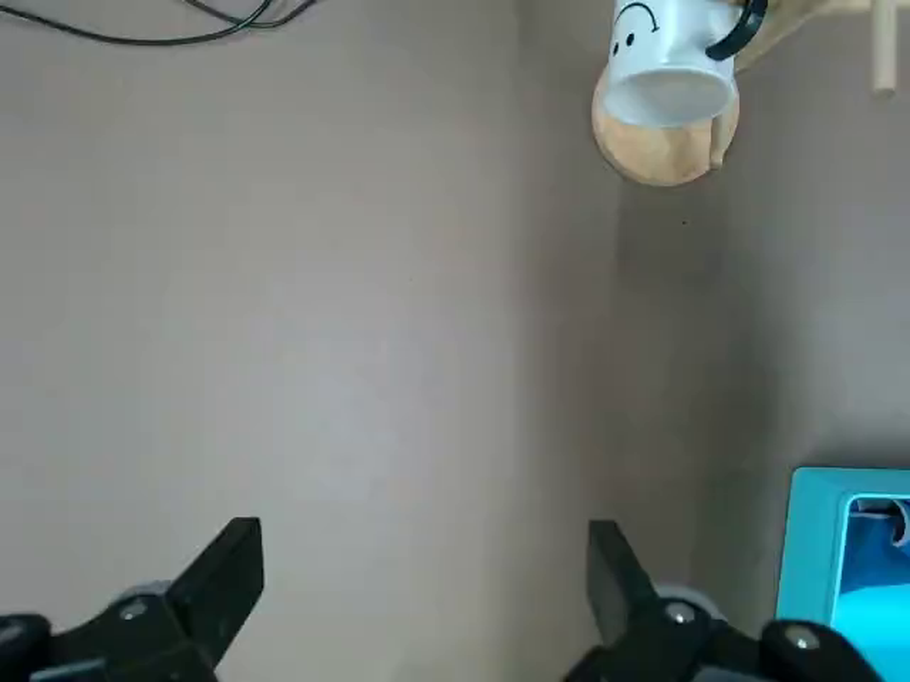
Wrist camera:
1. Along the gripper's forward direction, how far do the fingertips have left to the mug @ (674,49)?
roughly 0.244 m
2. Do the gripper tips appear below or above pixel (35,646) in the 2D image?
above
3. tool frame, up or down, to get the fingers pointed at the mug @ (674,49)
up
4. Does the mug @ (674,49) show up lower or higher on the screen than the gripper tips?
higher
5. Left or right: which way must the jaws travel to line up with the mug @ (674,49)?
right
